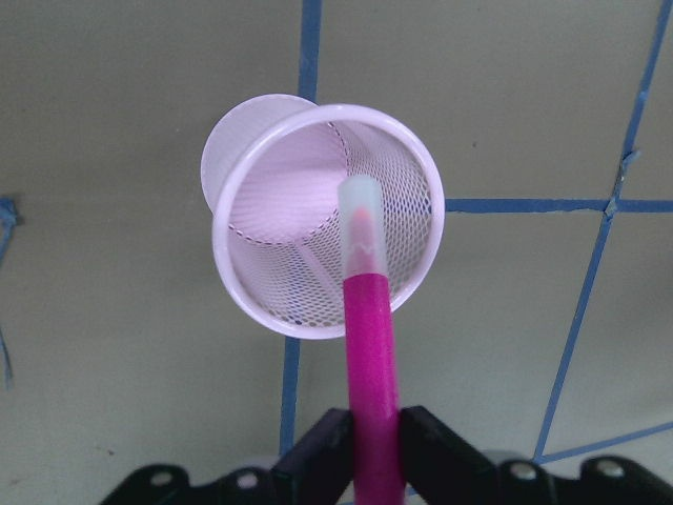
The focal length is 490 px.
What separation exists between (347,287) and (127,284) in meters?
0.153

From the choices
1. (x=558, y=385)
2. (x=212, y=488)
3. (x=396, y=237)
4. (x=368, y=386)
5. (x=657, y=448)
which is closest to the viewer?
(x=212, y=488)

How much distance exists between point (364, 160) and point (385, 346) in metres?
0.114

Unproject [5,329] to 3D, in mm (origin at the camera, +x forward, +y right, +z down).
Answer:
(248, -170, 39)

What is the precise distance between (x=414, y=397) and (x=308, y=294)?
18.4 centimetres

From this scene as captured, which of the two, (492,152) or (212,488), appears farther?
(492,152)

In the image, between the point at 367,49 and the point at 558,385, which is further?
the point at 558,385

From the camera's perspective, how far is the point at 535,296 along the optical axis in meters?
0.370

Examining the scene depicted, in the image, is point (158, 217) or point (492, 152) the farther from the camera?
point (492, 152)

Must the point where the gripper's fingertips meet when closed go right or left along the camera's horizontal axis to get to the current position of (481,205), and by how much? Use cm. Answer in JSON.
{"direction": "right", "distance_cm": 8.2}

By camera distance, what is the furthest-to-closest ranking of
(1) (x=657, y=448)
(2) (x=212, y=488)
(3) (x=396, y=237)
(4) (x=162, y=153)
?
(1) (x=657, y=448) > (4) (x=162, y=153) > (3) (x=396, y=237) > (2) (x=212, y=488)

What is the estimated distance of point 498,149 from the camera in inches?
12.23

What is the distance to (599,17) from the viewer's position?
30.1cm

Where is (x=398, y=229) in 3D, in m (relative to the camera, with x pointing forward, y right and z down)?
(0.213, 0.026, -0.010)

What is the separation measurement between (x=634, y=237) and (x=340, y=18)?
0.289 meters

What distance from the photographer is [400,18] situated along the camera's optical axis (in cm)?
25.9

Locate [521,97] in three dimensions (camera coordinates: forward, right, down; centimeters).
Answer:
(30.3, 11.3, -9.6)

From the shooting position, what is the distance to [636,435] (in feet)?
1.618

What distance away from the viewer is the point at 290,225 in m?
0.273

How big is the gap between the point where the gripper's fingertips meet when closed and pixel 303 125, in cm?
10.3

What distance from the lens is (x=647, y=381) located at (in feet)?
1.521

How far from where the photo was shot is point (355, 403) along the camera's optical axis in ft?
0.484

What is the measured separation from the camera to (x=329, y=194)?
0.895 feet

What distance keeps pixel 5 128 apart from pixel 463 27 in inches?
9.30

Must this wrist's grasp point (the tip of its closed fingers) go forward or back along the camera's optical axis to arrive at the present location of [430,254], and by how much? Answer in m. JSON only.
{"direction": "forward", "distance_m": 0.038}

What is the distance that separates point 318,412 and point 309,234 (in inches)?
5.35

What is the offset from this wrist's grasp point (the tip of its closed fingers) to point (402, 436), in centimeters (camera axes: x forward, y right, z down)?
(-2.0, 0.6, -0.5)
